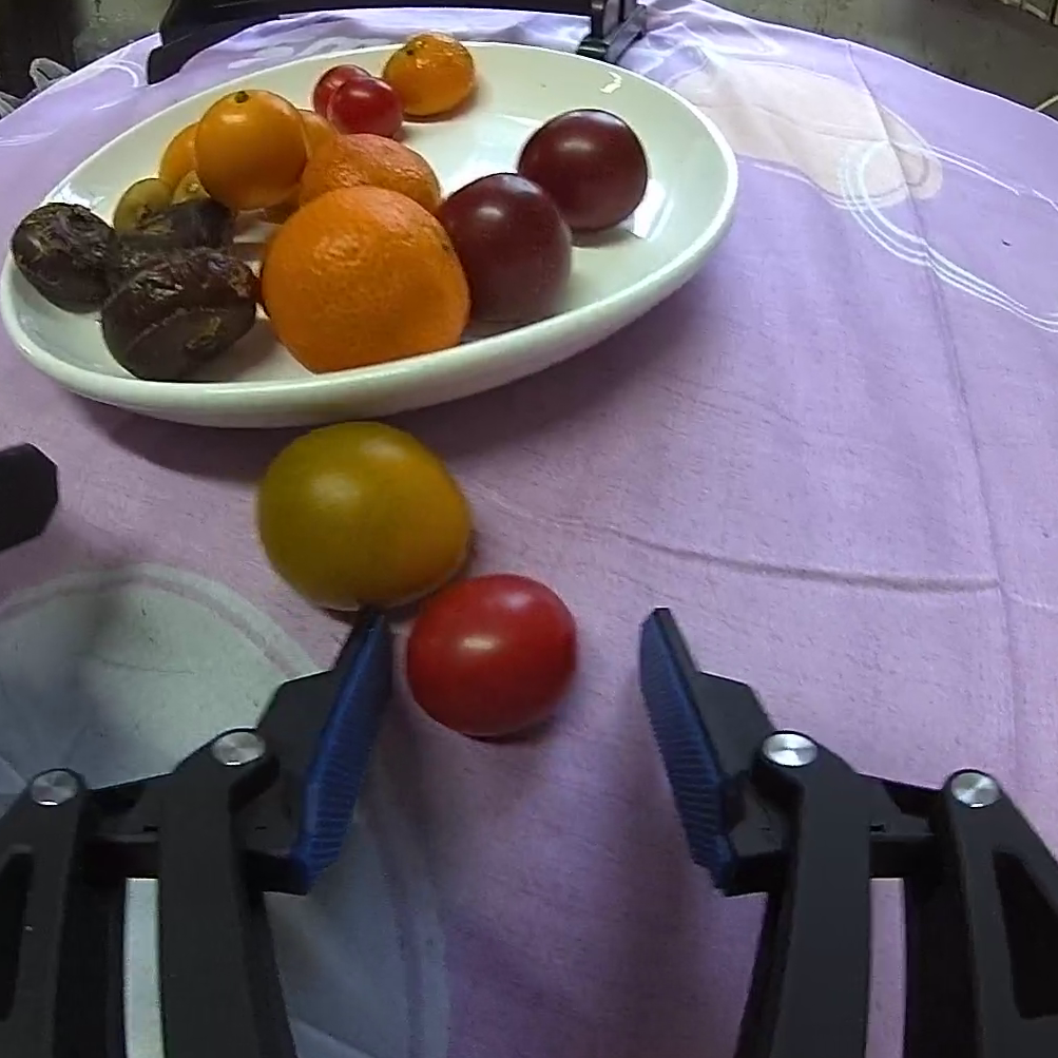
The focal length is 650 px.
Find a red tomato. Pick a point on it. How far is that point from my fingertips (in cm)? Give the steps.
Where the fingertips would meet: pixel (522, 640), depth: about 12.9 cm
Red tomato: pixel (493, 645), depth: about 10.2 cm
Forward = object depth - fingertip depth = 10.2 - 12.9 = -2.7 cm
Right of the fingertips: about -0.5 cm
Down from the fingertips: about -0.7 cm
Straight-line distance = sqrt(forward^2 + right^2 + down^2) = sqrt((-2.7)^2 + (-0.5)^2 + (-0.7)^2) = 2.8 cm
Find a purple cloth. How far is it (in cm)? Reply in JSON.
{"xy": [944, 468], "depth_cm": 15.1}
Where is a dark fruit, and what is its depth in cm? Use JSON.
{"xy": [587, 158], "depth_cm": 17.7}
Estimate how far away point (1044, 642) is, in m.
0.117
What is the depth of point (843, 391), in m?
0.169
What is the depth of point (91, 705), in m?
0.112
